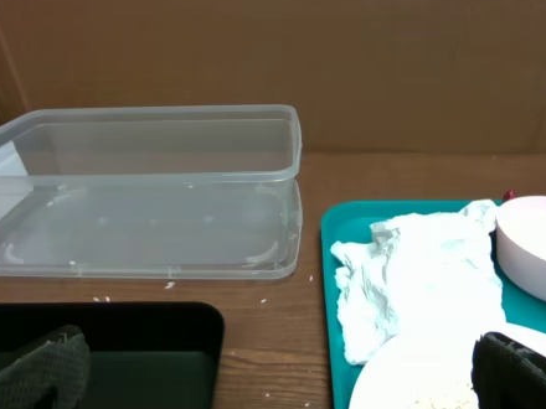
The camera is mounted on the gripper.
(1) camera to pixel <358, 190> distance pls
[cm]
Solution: Pixel <358, 190> is at a depth of 51.1 centimeters.
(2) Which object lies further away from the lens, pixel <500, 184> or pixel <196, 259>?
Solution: Between pixel <500, 184> and pixel <196, 259>, the greater distance from the camera belongs to pixel <500, 184>.
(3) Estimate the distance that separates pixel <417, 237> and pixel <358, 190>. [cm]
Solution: The Euclidean distance from pixel <417, 237> to pixel <358, 190> measures 18.7 centimeters.
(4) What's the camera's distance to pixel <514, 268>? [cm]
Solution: Pixel <514, 268> appears at a camera distance of 32.6 centimeters.
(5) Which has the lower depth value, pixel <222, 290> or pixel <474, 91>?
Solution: Between pixel <222, 290> and pixel <474, 91>, the one that comes first in depth is pixel <222, 290>.
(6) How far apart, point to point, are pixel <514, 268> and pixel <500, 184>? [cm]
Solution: Going straight from pixel <514, 268> to pixel <500, 184> covers 22.2 centimeters.
